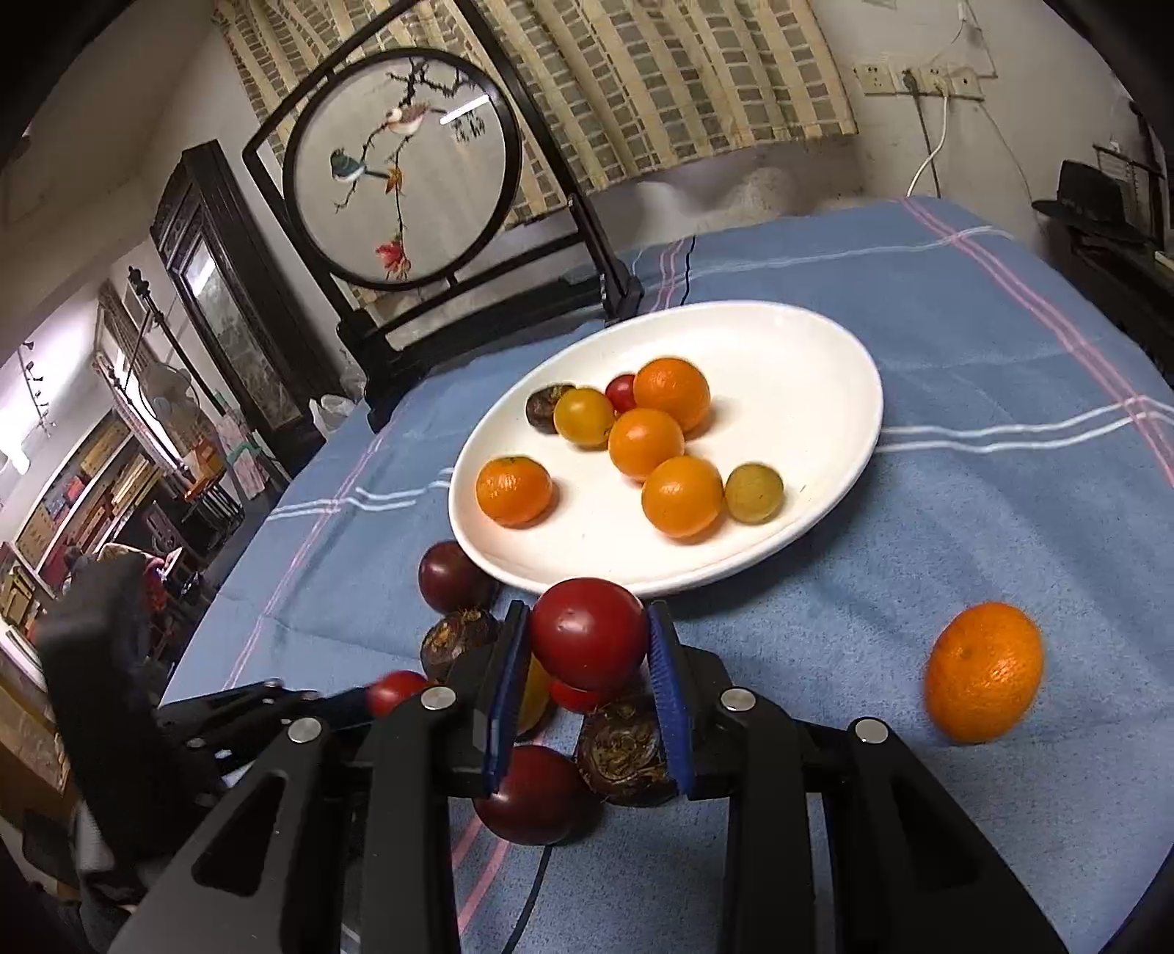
The dark red plum @ <587, 632> measures 33mm across.
Between the dark red plum @ <587, 632> and the white plate @ <807, 344>, the object deeper in the scene is the white plate.
The camera is separated from the round framed bird screen @ <403, 172> by 359mm.
